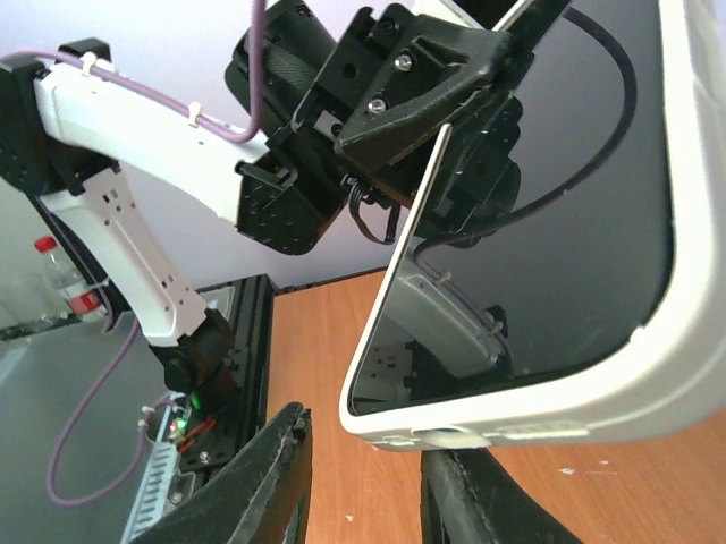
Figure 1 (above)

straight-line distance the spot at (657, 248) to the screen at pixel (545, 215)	29 mm
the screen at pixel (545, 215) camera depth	78 mm
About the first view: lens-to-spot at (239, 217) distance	326 mm
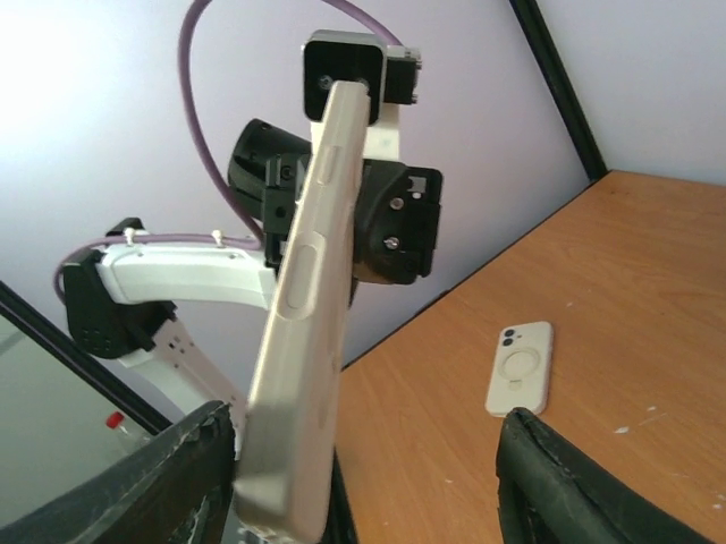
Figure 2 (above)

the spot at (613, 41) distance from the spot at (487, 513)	688 mm
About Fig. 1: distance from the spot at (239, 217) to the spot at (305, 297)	455 mm
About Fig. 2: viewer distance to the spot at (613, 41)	669 mm
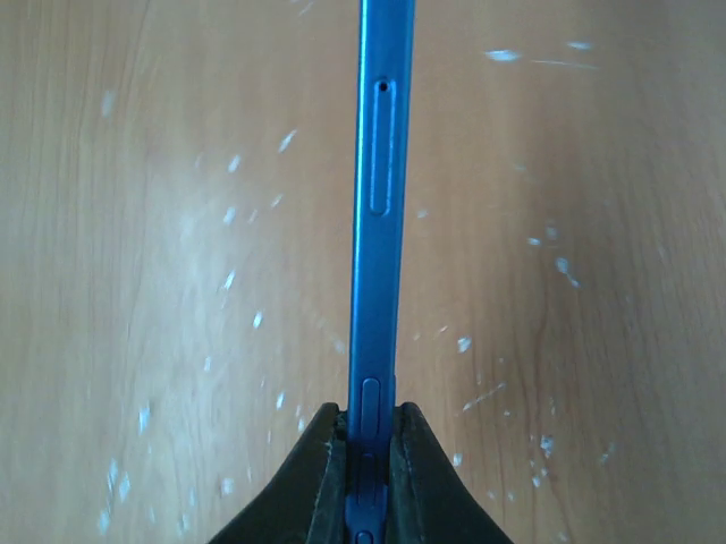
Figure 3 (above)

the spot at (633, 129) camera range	213 mm
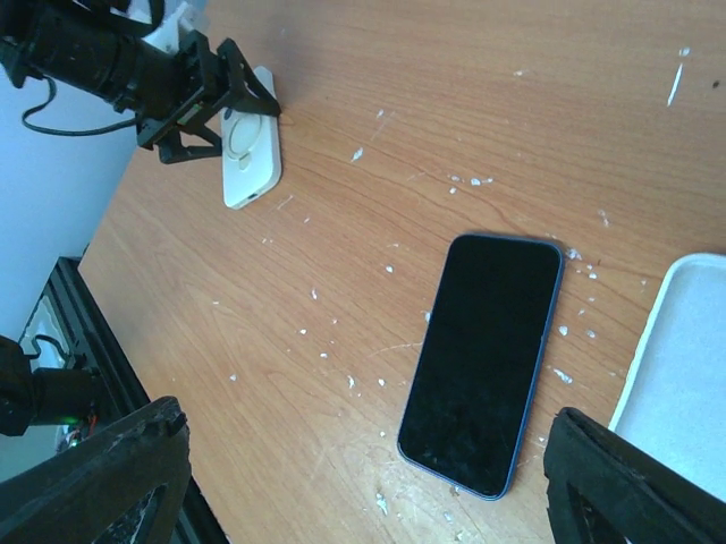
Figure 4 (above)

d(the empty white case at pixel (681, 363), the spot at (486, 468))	110 mm
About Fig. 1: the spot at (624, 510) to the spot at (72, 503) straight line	607 mm
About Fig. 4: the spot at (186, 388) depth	433 mm
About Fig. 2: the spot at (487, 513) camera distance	471 mm
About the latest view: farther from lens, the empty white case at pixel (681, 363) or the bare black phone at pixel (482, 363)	the bare black phone
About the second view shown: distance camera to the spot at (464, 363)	669 mm
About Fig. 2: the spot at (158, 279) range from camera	401 mm
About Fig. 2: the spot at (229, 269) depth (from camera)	382 mm
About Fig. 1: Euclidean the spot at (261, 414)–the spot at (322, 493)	149 mm
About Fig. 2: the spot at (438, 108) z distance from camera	807 mm
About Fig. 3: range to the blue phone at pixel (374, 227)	70 mm
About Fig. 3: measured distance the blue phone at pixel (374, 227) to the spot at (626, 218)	184 mm
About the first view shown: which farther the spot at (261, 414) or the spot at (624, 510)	the spot at (261, 414)
